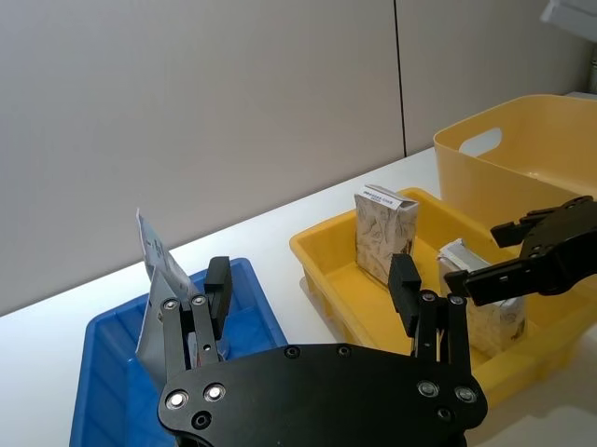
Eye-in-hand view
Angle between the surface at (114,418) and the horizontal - 84 deg
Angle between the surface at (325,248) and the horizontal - 85 deg
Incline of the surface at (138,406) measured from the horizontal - 7 deg
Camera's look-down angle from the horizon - 33 deg
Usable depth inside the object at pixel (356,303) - 0.073 m
